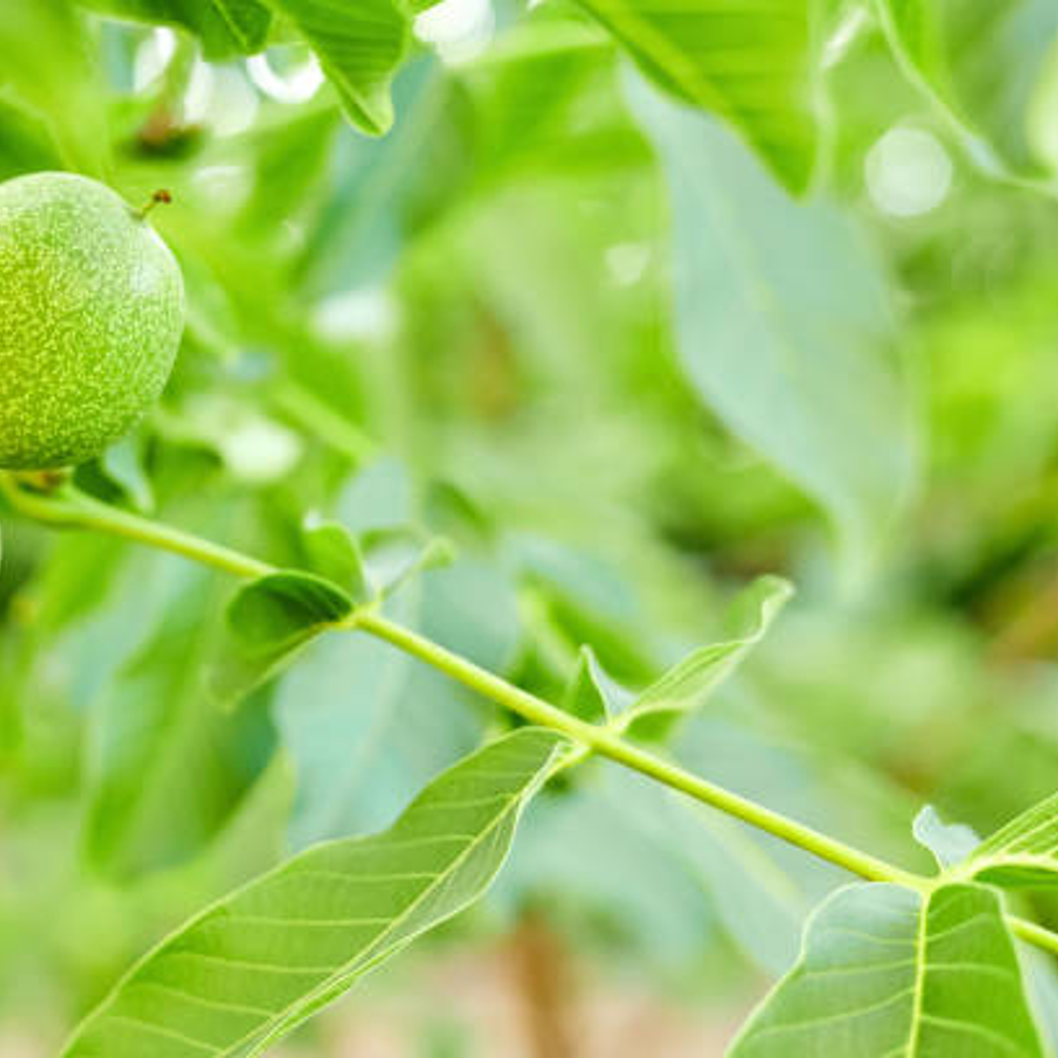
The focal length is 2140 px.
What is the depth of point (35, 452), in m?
0.33
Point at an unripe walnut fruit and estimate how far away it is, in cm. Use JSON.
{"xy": [37, 322], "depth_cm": 32.0}
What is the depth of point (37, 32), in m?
0.24
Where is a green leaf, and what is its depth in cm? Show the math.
Position in the image: (784, 328)
Endpoints: (639, 79), (882, 535)
Apparent size = √((882 − 639)² + (535 − 79)²) = 517 px
Actual size ≈ 11.4 cm
Depth = focal length × actual size / apparent size = 2140 × 11.4 / 517 = 47.2 cm
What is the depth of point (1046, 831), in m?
0.33
